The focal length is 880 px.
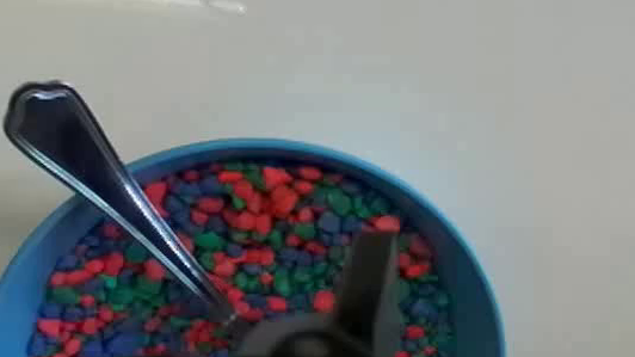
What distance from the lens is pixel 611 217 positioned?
354mm

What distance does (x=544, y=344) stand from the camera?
1.210ft

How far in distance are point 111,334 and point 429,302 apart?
113mm

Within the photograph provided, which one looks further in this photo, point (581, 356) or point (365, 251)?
point (581, 356)

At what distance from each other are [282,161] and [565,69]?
123 millimetres

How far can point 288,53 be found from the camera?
1.097ft

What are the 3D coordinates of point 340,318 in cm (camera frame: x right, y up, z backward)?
(0.4, -2.1, -13.1)

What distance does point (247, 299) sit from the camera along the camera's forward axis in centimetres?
32.1

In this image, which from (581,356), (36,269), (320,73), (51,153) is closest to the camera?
(51,153)

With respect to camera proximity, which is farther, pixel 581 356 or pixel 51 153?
pixel 581 356

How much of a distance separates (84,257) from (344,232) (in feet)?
0.285

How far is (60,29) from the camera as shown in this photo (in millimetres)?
332

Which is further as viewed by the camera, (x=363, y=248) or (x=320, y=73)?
(x=320, y=73)

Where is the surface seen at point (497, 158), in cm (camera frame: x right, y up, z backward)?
(7.2, 0.8, -34.6)

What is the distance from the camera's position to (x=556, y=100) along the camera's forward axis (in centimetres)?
34.0

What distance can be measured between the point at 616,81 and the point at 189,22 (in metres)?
0.166

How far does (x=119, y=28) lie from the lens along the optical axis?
13.06 inches

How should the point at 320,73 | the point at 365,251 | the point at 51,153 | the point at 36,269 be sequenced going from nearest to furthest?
the point at 365,251 < the point at 51,153 < the point at 36,269 < the point at 320,73

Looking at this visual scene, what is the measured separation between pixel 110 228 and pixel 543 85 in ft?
0.554

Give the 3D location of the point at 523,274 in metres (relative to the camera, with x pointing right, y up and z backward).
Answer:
(0.086, -0.040, -0.360)

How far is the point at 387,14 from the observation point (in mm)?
331

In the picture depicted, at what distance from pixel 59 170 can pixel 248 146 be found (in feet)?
0.183

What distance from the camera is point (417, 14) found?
0.331 meters
